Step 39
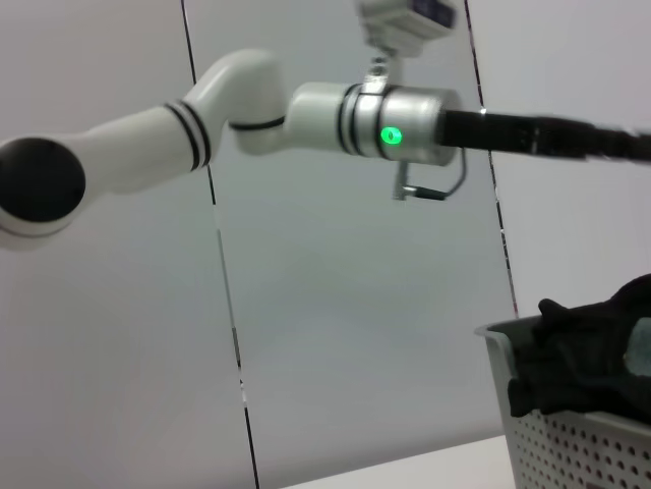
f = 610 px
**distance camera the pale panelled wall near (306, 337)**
Somewhere near 84.6 cm.

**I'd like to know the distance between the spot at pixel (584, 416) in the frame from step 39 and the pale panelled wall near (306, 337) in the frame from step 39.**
Roughly 52.8 cm in a straight line.

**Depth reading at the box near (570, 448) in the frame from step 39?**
About 38.1 cm from the camera.

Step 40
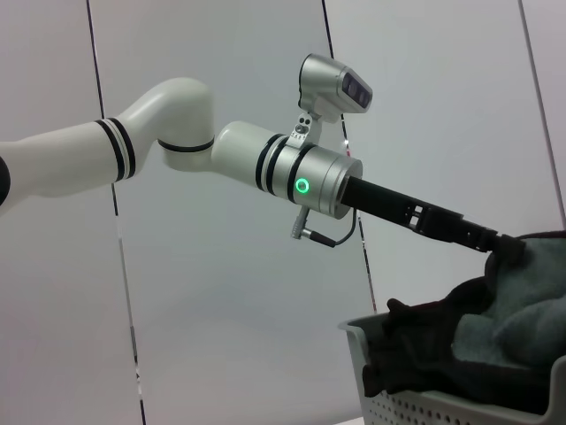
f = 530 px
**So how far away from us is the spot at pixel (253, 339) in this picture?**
About 86.9 cm.

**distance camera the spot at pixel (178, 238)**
Somewhere near 85.0 cm.

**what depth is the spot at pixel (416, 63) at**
I'd say 80.7 cm.

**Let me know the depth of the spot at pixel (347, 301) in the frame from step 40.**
Depth: 92.5 cm.

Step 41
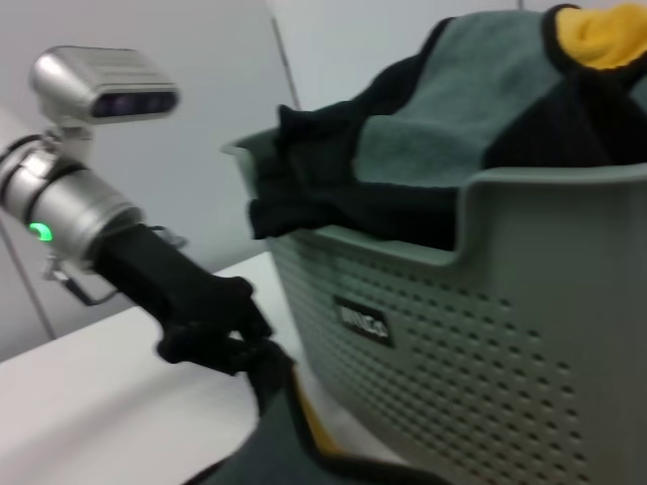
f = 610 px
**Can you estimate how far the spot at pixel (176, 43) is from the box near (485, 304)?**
About 65.0 cm, straight-line.

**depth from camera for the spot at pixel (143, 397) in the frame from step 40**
Roughly 80.8 cm.

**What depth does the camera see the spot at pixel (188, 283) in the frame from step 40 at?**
84.7 cm, roughly.

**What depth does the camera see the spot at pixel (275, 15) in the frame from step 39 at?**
About 86.5 cm from the camera.

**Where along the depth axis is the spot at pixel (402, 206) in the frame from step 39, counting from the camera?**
It's roughly 88.1 cm from the lens.

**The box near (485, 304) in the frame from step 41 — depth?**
Roughly 24.3 cm.

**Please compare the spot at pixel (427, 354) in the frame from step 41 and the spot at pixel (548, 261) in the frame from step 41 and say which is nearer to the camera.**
The spot at pixel (548, 261) in the frame from step 41, it seems.

